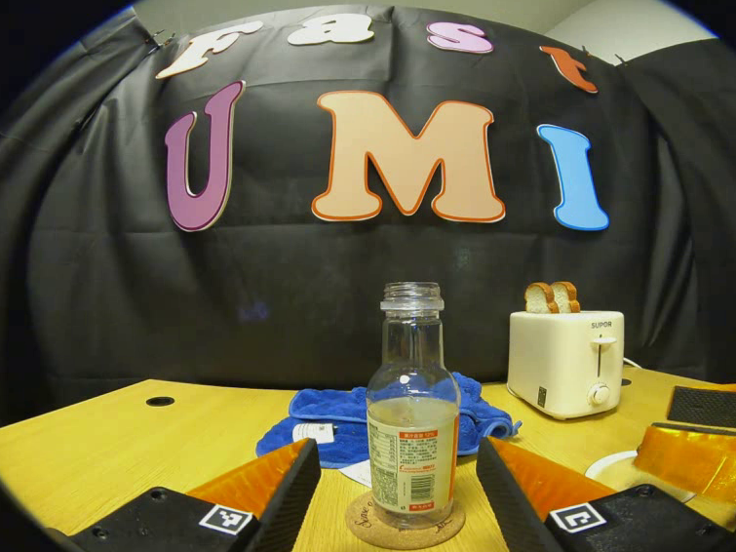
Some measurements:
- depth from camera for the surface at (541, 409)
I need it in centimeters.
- 34.0cm
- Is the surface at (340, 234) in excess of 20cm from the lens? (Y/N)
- Y
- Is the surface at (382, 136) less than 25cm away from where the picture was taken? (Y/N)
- N
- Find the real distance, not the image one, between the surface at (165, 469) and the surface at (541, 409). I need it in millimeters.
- 468mm
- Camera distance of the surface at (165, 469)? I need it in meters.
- 0.201m
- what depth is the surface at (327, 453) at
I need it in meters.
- 0.271m
